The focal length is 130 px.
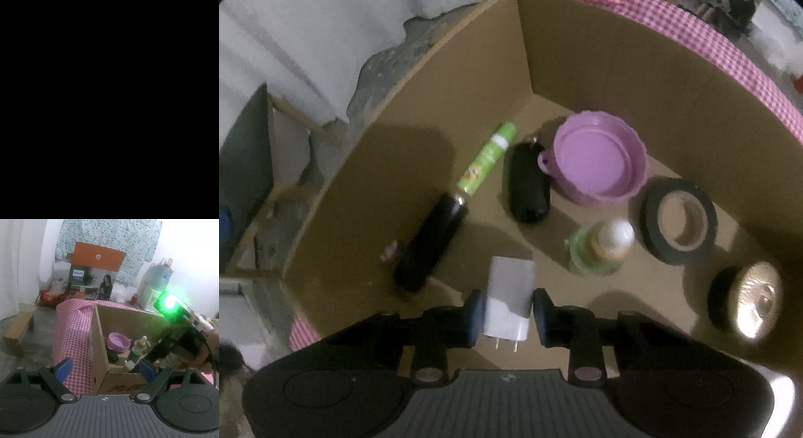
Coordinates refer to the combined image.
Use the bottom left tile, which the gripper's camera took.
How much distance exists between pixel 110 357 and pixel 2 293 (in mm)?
1085

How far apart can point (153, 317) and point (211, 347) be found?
0.815ft

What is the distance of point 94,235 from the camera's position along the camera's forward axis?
1307 millimetres

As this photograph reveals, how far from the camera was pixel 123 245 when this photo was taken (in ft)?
4.71

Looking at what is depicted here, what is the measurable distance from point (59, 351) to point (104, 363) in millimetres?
189

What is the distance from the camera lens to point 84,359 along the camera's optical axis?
30.8cm

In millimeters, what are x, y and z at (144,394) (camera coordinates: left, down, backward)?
(-20, 37, -63)

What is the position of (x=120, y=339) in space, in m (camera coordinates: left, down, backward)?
(-0.034, 0.035, -0.399)

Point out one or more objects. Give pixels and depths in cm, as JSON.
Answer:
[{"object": "box", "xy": [122, 386], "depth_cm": 21.2}]

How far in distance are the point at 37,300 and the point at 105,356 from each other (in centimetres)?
129.5

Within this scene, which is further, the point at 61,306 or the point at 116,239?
the point at 116,239

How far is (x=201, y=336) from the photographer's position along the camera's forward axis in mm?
151

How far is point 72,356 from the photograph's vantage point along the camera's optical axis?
306 mm

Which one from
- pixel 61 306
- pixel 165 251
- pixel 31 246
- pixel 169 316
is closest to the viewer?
pixel 169 316

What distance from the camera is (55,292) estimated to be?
4.141 ft

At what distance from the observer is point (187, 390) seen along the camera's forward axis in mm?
59

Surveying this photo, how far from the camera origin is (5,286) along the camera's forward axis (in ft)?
2.58

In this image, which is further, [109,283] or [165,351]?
[109,283]
